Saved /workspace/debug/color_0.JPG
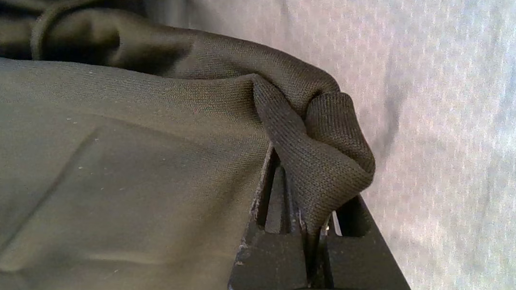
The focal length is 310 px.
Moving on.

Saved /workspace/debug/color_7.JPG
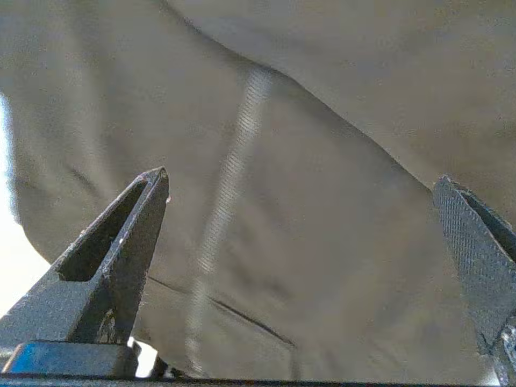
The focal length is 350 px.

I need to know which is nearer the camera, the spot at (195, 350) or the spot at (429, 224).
spot at (429, 224)

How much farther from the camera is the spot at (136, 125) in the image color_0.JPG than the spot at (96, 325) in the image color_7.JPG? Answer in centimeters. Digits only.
9

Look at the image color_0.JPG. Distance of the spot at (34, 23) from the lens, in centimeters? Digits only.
17

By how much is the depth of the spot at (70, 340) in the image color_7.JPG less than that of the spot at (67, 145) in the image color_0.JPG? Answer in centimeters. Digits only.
12

